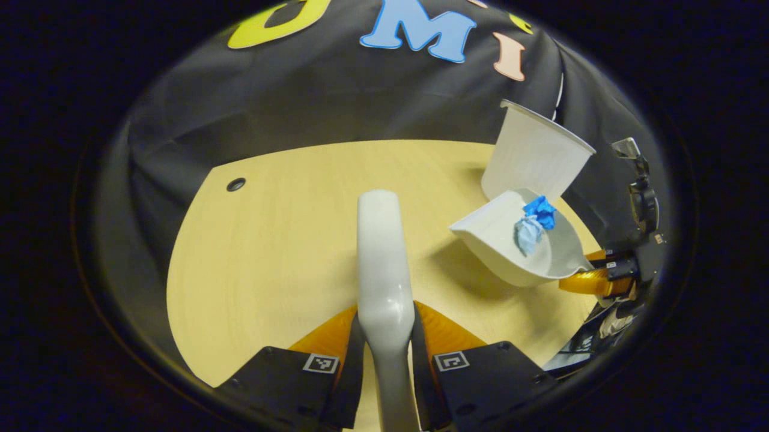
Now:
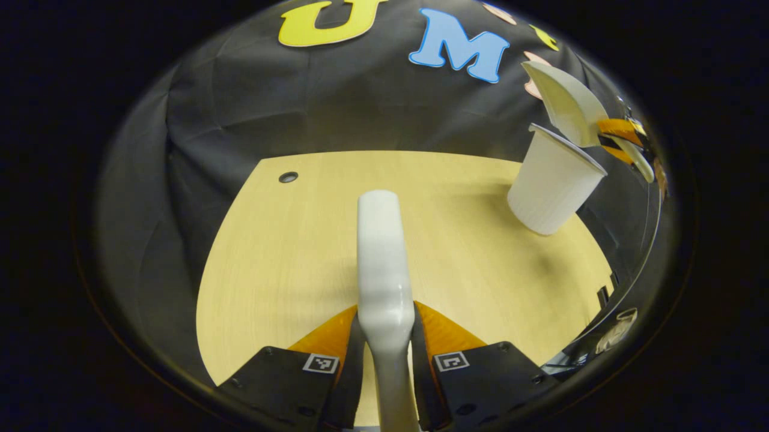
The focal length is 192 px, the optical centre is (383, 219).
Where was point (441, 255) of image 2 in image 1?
hidden
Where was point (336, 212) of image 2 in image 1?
[274, 220]
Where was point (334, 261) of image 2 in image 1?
[268, 281]
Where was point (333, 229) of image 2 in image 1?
[269, 241]
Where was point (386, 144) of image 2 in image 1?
[339, 137]
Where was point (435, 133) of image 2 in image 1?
[395, 119]
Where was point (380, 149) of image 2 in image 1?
[334, 142]
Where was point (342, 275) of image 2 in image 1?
[276, 296]
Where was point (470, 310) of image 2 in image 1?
hidden
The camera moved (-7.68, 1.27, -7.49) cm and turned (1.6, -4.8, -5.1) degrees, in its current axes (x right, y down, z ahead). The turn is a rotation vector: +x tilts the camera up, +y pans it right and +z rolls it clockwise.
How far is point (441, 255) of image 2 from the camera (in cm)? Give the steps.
Same point in image 1: hidden, so can't triangulate
Depth ≈ 35.6 cm
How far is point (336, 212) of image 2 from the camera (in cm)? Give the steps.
Same point in image 1: (274, 220)
Lens distortion: too large to triangulate
Depth ≈ 42.4 cm
